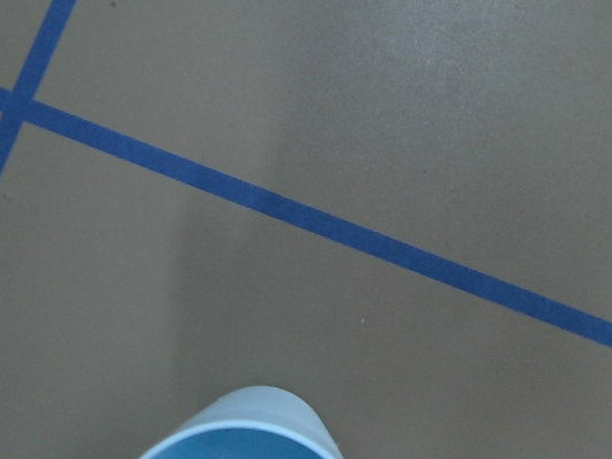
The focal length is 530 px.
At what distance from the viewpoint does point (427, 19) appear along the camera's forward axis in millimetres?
229

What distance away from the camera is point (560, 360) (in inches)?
8.82

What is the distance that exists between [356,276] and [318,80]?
8.5 centimetres

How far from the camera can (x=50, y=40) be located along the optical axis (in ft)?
0.749

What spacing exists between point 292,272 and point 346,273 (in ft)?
0.075

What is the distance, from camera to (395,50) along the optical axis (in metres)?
0.229

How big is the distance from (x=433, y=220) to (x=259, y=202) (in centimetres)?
7.4

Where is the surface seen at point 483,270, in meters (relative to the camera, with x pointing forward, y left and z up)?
(0.225, -0.075, -0.017)

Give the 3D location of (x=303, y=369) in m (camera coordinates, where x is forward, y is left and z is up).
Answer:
(0.223, 0.001, -0.059)

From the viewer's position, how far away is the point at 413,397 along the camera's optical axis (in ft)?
0.732

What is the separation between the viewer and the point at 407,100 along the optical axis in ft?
0.748

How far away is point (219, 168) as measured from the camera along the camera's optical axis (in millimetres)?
227

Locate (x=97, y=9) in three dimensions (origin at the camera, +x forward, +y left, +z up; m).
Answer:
(0.229, 0.090, 0.095)

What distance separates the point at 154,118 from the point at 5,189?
7.0 cm

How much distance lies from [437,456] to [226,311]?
0.349 ft

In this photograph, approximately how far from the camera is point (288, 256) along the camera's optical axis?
225 millimetres

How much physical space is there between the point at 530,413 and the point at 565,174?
0.102 metres

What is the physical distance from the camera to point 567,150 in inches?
8.95
